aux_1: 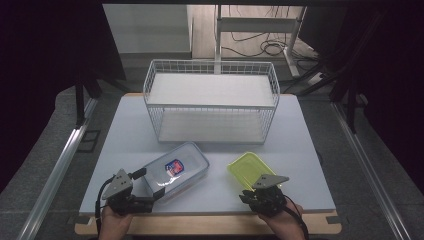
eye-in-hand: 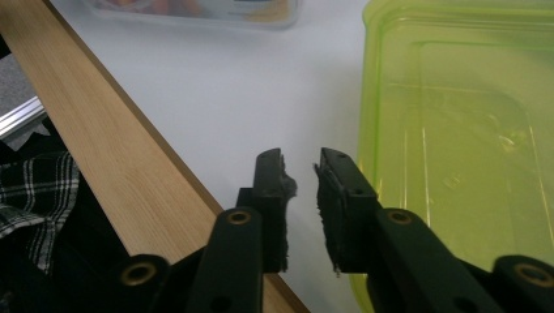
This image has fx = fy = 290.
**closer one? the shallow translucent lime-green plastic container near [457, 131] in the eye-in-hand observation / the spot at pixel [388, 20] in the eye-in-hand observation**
shallow translucent lime-green plastic container near [457, 131] in the eye-in-hand observation

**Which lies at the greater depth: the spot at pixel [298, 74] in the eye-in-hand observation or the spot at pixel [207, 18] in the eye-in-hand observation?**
spot at pixel [207, 18] in the eye-in-hand observation

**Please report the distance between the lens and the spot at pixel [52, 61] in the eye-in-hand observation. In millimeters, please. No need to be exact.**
225

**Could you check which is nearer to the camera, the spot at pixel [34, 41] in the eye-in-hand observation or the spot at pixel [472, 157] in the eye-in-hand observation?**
spot at pixel [472, 157] in the eye-in-hand observation

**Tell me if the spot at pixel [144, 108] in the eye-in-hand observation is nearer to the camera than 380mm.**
Yes.

